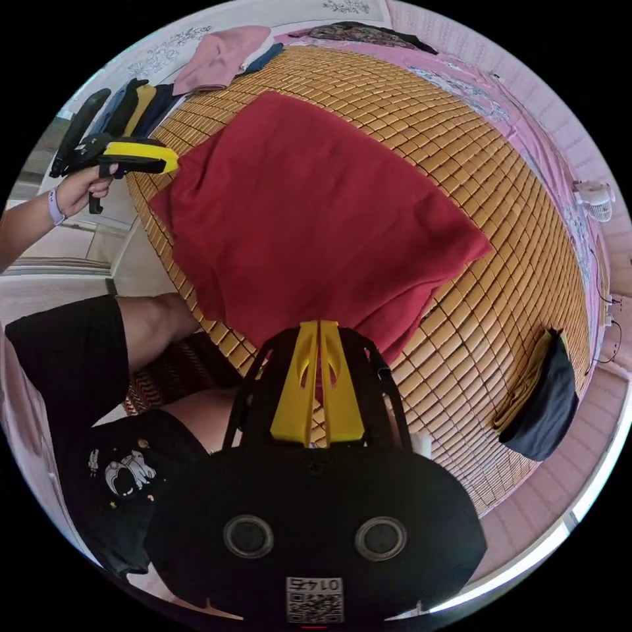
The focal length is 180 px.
**Question:** Tell me how far into the scene the point at <438, 242> sits, measured from the camera. In meters, please. Format: JSON
**Answer:** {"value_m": 0.20}

**Question:** Tell me how far into the scene the point at <361, 427> sits, measured from the camera. In meters, please. Format: JSON
**Answer:** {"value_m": 0.06}

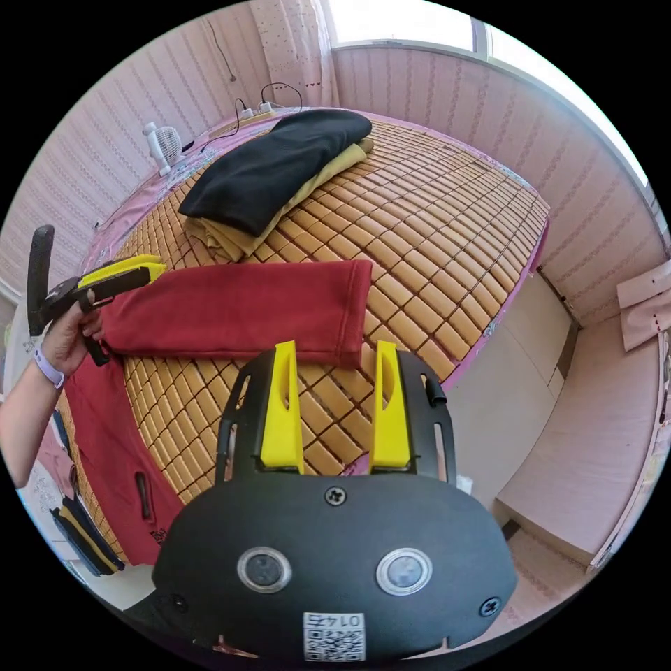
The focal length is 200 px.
**Question:** Tell me how far into the scene the point at <232, 357> sits, measured from the camera. In meters, please. Format: JSON
**Answer:** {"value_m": 0.20}

**Question:** Tell me how far into the scene the point at <342, 379> sits, measured from the camera. In meters, please. Format: JSON
**Answer:** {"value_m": 0.18}

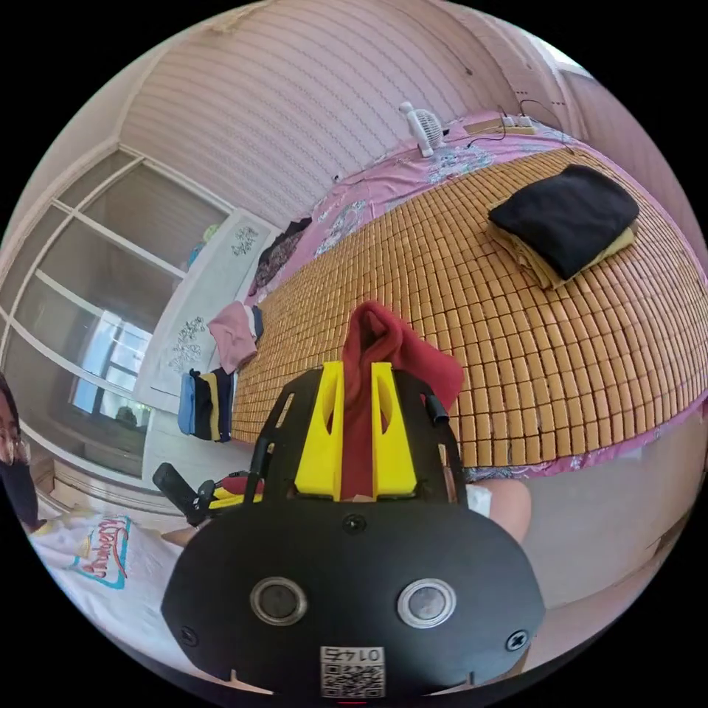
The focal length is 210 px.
**Question:** Tell me how far into the scene the point at <262, 277> sits, measured from the camera. In meters, please. Format: JSON
**Answer:** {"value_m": 1.39}

**Question:** Tell me how far into the scene the point at <207, 471> sits, measured from the camera. In meters, please. Format: JSON
**Answer:** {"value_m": 1.21}

